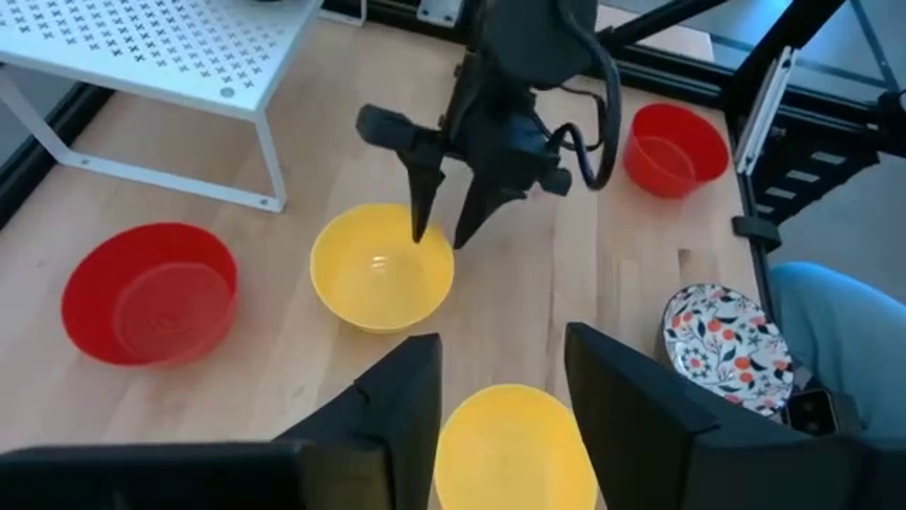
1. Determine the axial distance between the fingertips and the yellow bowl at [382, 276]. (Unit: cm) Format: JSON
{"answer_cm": 29.0}
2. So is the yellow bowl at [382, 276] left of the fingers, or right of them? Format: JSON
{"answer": "left"}
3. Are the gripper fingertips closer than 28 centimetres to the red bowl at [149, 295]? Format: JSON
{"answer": false}
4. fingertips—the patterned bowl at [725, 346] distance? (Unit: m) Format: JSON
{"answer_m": 0.408}
